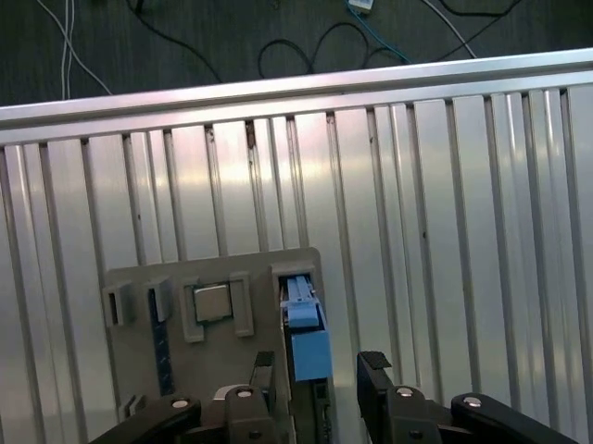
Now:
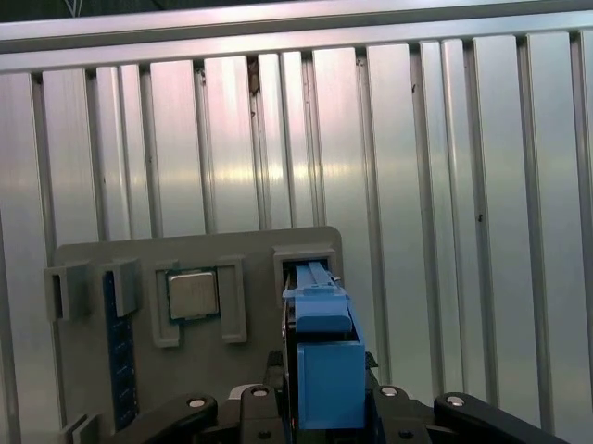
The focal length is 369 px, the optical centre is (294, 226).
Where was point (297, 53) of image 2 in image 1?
[283, 117]
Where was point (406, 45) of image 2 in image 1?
[364, 109]
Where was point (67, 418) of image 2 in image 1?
[120, 398]
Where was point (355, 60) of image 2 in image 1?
[326, 121]
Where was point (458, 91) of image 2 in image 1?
[403, 141]
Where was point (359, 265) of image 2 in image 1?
[335, 273]
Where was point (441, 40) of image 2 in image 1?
[390, 104]
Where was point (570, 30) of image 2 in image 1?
[484, 95]
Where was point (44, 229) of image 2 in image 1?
[95, 257]
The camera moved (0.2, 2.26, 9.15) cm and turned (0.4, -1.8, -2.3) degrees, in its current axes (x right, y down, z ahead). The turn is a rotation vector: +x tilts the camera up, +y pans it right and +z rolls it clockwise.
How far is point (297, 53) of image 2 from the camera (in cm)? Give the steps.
In image 1: (283, 117)
Lens distortion: small
Without the rotation = (283, 117) rotated by (-0.4, 1.8, 2.3) degrees = (299, 120)
Disparity in y = 120 - 53 = 67 px
Pixels from centre = 120 - 226 = -106 px
Depth = (focal length * move down - pixels from centre * move ahead) / disparity = (369 * 2.26 - (-106) * 9.15) / 67 = (833.94 - (-969.9)) / 67 = 1803.84 / 67 = 26.9 cm
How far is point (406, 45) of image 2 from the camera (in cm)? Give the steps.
In image 1: (364, 109)
Lens distortion: small
Without the rotation = (364, 109) rotated by (-0.4, 1.8, 2.3) degrees = (381, 114)
Disparity in y = 114 - 45 = 69 px
Pixels from centre = 114 - 226 = -112 px
Depth = (focal length * move down - pixels from centre * move ahead) / disparity = (369 * 2.26 - (-112) * 9.15) / 69 = (833.94 - (-1024.8)) / 69 = 1858.74 / 69 = 26.9 cm
